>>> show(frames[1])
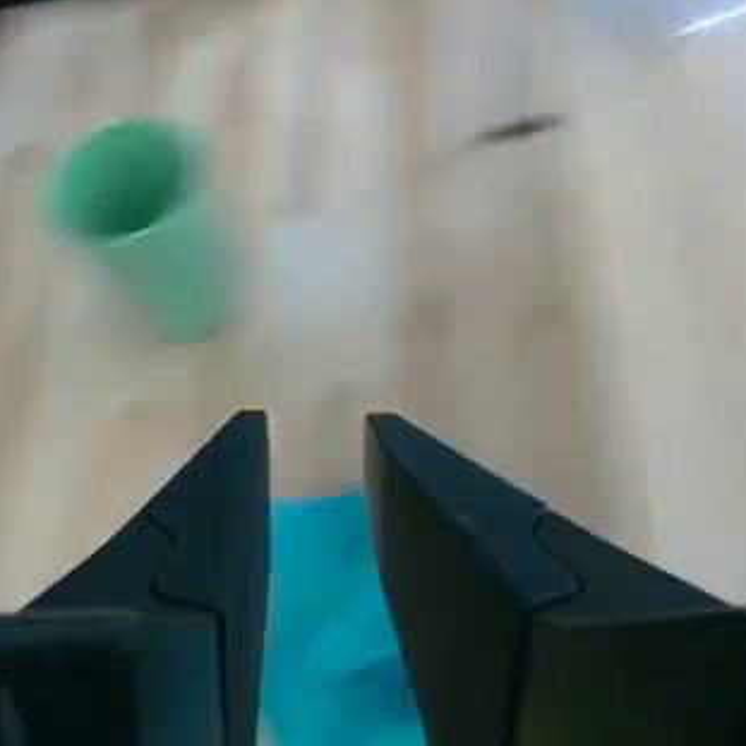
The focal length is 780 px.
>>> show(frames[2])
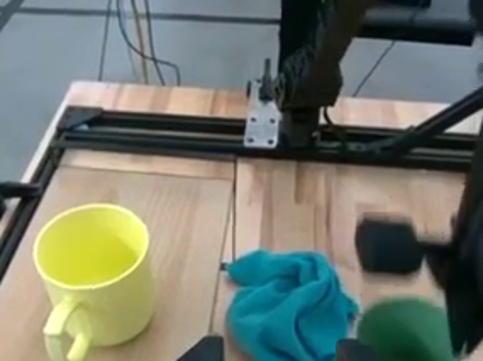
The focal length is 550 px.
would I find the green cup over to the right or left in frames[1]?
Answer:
Left
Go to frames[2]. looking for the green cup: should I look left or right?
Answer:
Right
